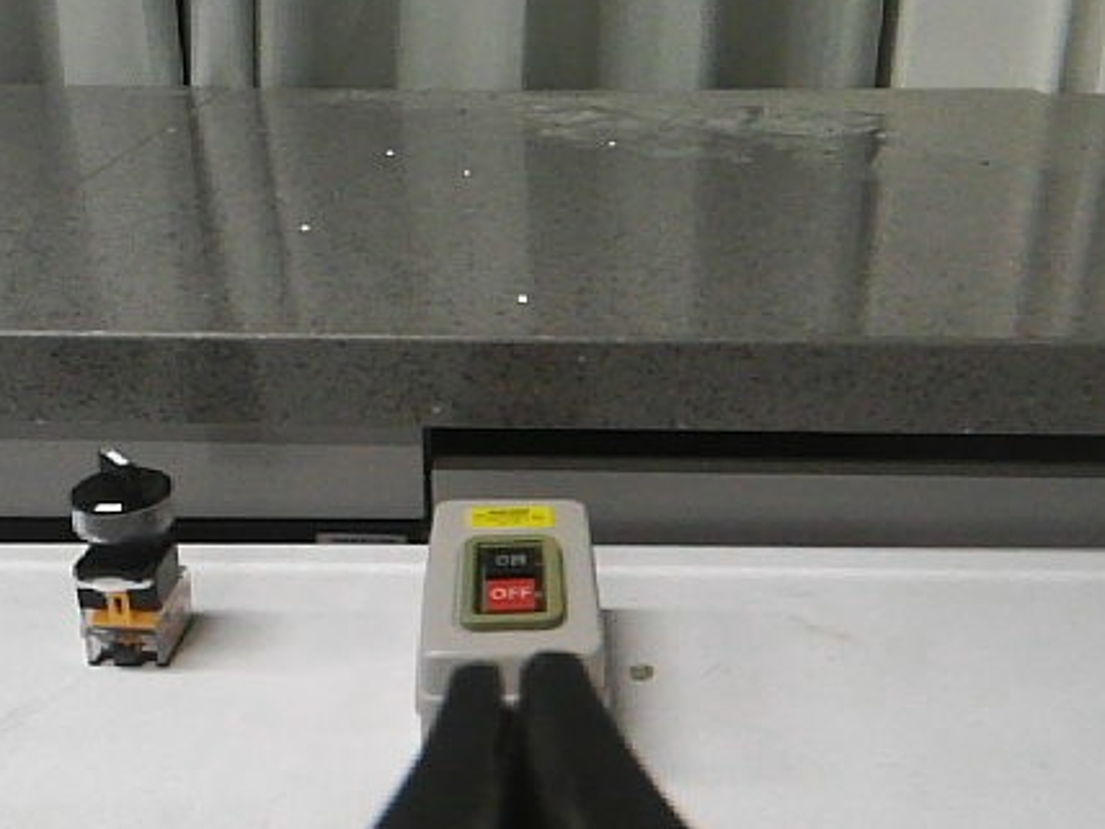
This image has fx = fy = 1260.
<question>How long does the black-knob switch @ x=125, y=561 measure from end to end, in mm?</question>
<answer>~74 mm</answer>
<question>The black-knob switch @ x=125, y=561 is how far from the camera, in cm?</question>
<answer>~42.5 cm</answer>
